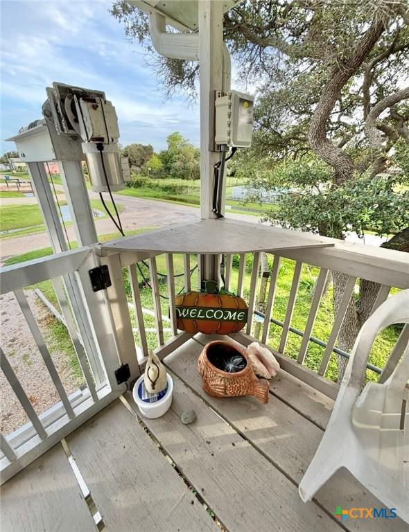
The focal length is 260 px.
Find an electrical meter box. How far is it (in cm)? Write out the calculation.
Position in the image: (234, 119)
Edges: (233, 147), (235, 91)
Size in the image = sqrt((235 - 233)**2 + (147 - 91)**2) = 56 px
Real size ~ 25.4 cm
Distance from the camera = focal length * real size / size in the image = 260 * 25.4 / 56 = 117.9 cm
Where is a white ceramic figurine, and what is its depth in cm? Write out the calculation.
Position in the image: (154, 375)
Edges: (152, 351), (156, 393)
Size in the image = sqrt((156 - 152)**2 + (393 - 351)**2) = 42 px
Real size ~ 18.4 cm
Distance from the camera = focal length * real size / size in the image = 260 * 18.4 / 42 = 113.9 cm
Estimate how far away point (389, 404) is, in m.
0.889
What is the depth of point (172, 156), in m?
1.389
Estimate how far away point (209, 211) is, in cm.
142.9
